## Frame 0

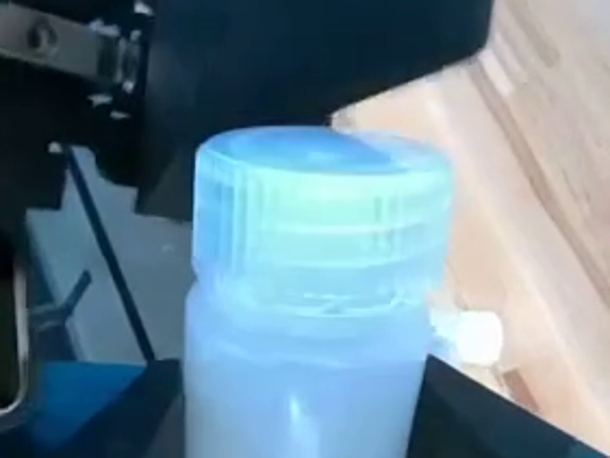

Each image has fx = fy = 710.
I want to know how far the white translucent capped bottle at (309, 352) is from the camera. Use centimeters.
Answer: Estimated at 8.8 cm.
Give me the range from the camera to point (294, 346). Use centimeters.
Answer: Close to 8.7 cm.
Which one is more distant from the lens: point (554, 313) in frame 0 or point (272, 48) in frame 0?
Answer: Point (554, 313) in frame 0, by depth.
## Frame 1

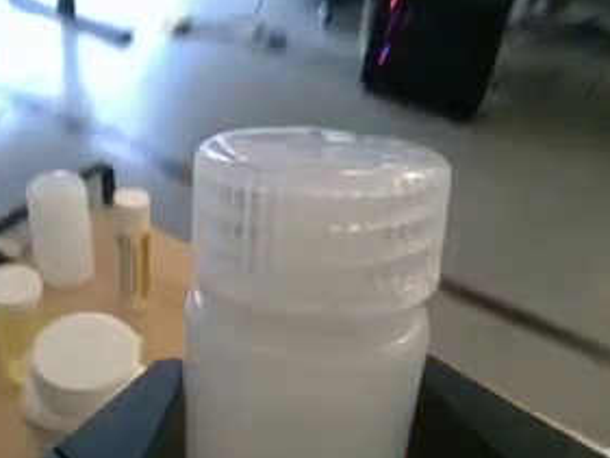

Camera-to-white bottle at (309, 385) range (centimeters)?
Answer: Somewhere near 8.4 cm.
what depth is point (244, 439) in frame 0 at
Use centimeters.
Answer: 9.3 cm or so.
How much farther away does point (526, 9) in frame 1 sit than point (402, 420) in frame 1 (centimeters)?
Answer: 303.2 cm.
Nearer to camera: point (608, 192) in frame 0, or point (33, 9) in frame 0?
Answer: It's point (33, 9) in frame 0.
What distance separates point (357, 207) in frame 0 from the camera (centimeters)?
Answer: 8.4 cm or so.
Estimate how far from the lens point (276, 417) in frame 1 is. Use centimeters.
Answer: About 8.5 cm.
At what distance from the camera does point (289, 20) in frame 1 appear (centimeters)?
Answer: Looks like 351.0 cm.
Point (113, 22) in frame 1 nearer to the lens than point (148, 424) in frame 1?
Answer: no
